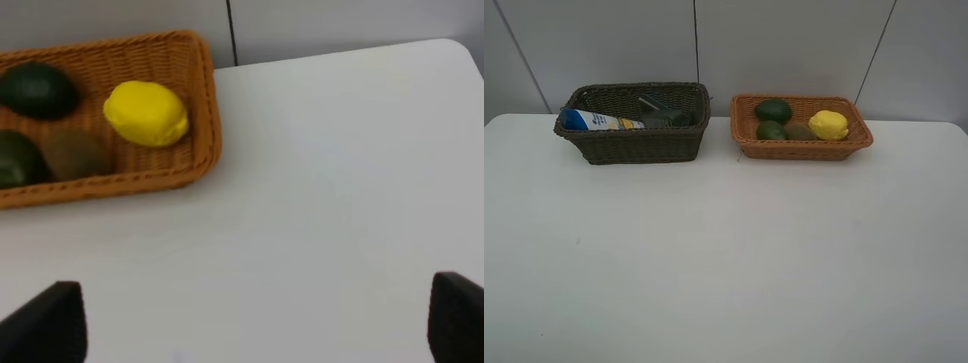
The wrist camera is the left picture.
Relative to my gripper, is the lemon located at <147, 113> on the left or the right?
left

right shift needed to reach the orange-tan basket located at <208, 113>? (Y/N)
N.

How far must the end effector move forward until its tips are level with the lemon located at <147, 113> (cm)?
33.6

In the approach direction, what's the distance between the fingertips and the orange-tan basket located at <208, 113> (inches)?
13.3

